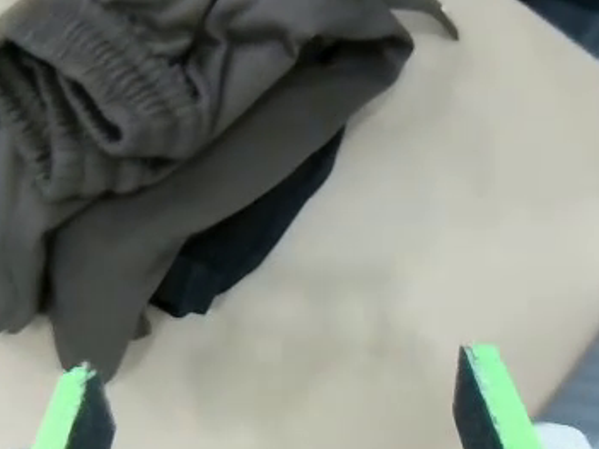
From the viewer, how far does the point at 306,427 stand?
416mm

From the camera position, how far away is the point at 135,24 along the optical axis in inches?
12.55

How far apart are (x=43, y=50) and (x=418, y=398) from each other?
12.87 inches

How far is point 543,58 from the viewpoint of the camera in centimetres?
46.3

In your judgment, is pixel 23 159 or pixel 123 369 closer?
pixel 23 159

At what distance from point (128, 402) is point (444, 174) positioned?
0.28m

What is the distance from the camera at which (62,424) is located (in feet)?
0.37

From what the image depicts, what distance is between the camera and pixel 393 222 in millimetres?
440

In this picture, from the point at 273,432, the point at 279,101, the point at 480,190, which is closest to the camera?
the point at 279,101

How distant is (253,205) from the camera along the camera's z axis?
1.244 ft

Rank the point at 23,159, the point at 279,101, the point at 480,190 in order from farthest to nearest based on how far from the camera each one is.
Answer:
the point at 480,190 > the point at 279,101 > the point at 23,159

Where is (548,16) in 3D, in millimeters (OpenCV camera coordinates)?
(280, -233, 634)

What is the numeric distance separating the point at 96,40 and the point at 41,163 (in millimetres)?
71

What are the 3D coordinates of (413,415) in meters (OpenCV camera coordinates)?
(0.080, 0.134, 0.417)

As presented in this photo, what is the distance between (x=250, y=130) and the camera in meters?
0.35

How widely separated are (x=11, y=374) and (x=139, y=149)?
0.803ft

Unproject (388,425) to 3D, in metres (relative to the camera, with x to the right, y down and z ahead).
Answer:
(0.061, 0.141, 0.416)

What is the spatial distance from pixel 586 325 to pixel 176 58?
34.1 cm

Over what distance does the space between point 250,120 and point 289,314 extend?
14.5cm

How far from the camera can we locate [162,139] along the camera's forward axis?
0.963 ft

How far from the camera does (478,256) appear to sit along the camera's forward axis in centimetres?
43.5

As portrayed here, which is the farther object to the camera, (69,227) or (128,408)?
(128,408)

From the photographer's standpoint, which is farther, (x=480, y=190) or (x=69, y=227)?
(x=480, y=190)
